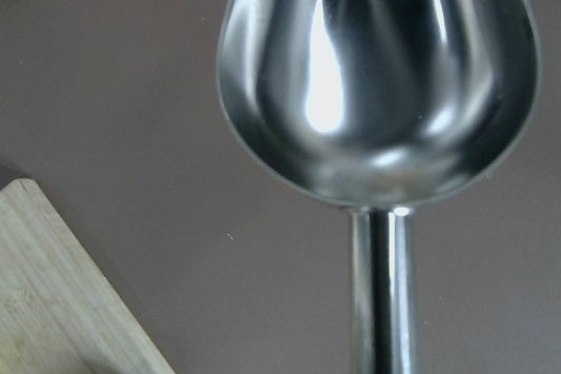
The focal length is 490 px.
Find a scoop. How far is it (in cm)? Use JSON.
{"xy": [377, 51], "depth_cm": 13.2}
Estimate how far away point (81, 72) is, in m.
0.38
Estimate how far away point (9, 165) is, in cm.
37.1
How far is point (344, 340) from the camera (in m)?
0.35
